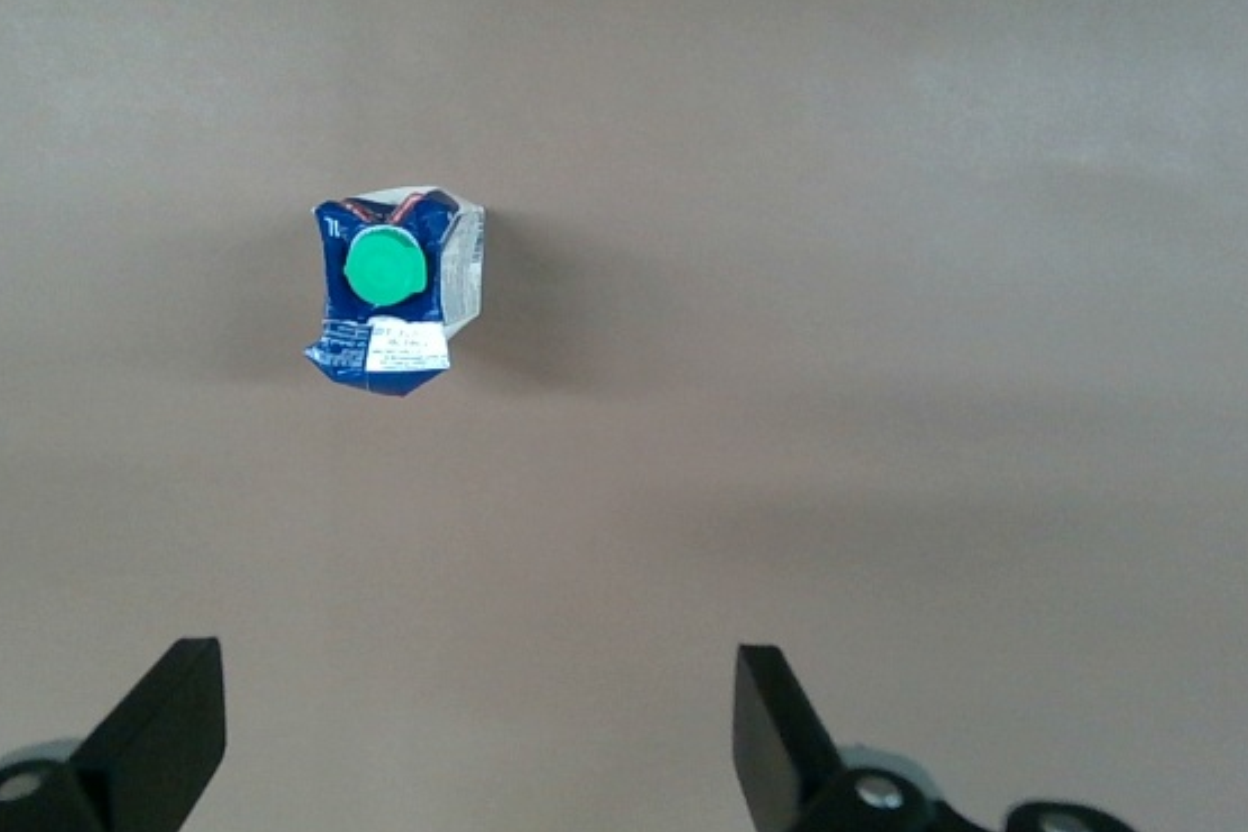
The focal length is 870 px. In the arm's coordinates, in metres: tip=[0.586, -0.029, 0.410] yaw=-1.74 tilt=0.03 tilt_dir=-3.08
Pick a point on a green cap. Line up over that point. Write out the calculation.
Green cap: at (387, 268)
Where the gripper would land: (518, 351)
Gap right in the picture ≈ -0.050 m
Gap up in the picture ≈ 0.065 m
Picture right, in the arm's axes = (cos(yaw), sin(yaw)) = (cos(-1.74), sin(-1.74)) = (-0.168, -0.986)
Picture up, in the arm's axes = (-sin(yaw), cos(yaw)) = (0.986, -0.168)
Move = gap right × picture right + gap up × picture up = -0.050 × (-0.168, -0.986) + 0.065 × (0.986, -0.168) = (0.072, 0.038) m
Goal = tip + move = (0.586, -0.029) + (0.072, 0.038) = (0.658, 0.009) m
Length of the move = √(0.072² + 0.038²) = 0.081 m
Lined up before the move (within 0.02 m)? 0.081 ≥ 0.02, so no
